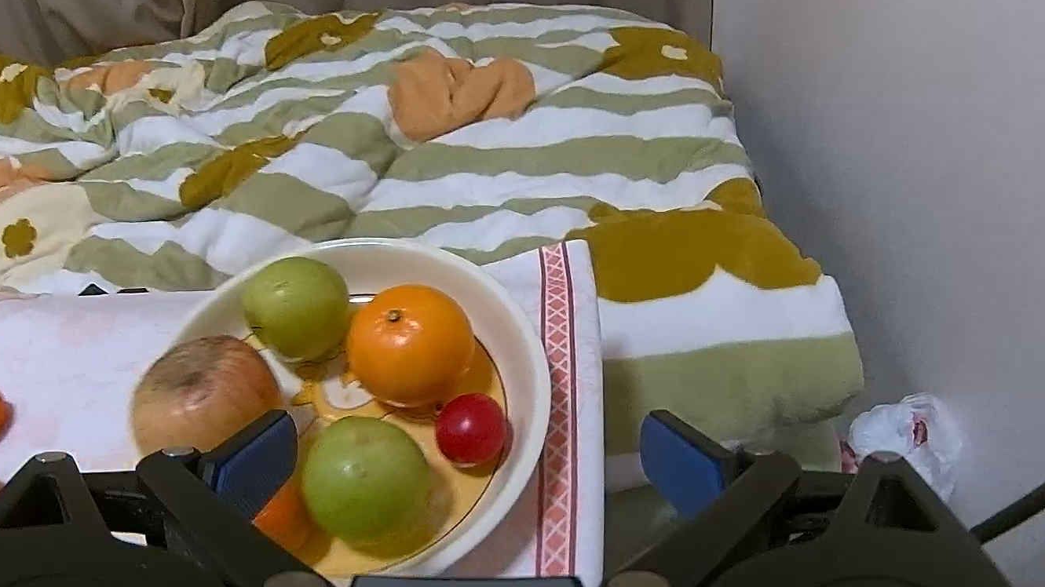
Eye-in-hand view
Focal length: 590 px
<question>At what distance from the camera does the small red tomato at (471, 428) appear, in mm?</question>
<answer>239</answer>
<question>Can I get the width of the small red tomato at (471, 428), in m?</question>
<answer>0.030</answer>
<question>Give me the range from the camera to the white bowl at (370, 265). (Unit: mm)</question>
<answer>323</answer>
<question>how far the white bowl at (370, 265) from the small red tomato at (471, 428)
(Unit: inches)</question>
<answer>4.8</answer>
